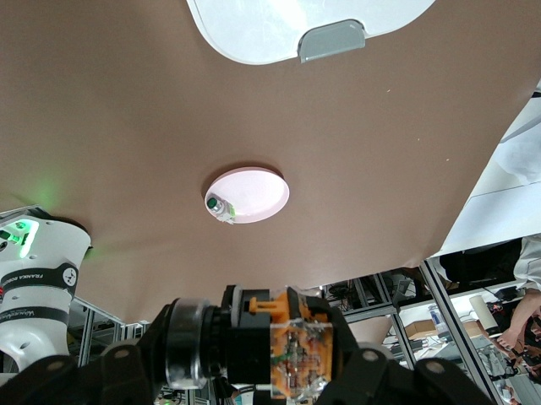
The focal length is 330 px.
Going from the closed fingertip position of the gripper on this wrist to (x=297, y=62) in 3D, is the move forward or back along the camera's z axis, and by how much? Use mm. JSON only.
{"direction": "forward", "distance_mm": 328}

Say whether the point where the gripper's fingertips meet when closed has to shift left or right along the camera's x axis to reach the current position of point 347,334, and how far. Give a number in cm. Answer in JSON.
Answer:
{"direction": "right", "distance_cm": 3.9}

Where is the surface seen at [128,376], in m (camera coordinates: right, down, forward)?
(-0.043, 0.050, 0.096)

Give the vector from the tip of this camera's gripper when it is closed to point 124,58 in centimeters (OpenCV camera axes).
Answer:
(-19.2, -26.3, 27.8)

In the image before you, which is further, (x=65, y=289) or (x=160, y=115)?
(x=65, y=289)

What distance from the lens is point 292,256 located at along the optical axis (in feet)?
3.308

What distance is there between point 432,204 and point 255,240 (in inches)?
19.55

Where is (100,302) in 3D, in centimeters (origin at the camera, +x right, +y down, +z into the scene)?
(-55.0, 30.7, 103.4)

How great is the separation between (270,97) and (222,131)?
0.340 ft

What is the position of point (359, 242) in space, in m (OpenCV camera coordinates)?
(0.267, 0.113, 1.011)

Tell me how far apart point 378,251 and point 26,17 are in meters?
1.020

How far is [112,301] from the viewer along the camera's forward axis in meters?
1.044

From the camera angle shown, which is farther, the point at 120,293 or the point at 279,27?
the point at 120,293

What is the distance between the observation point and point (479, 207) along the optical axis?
3.200 ft

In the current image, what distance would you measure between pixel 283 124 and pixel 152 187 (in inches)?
11.49

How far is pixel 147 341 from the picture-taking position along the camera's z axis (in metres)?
0.122

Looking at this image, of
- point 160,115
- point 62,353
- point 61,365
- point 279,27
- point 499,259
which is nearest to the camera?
point 61,365

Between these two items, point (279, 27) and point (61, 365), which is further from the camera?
point (279, 27)

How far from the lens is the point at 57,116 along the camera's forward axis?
494 mm

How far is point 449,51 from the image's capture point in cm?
52.1

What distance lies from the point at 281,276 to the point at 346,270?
0.240 metres

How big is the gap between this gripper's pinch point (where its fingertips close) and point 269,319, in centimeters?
4.5

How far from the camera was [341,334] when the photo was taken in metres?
0.128

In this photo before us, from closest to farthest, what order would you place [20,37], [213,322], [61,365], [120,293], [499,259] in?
[61,365], [213,322], [20,37], [120,293], [499,259]

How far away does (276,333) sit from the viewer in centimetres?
12.0

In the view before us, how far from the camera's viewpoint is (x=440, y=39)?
1.643 ft

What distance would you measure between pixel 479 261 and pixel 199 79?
218.4 centimetres
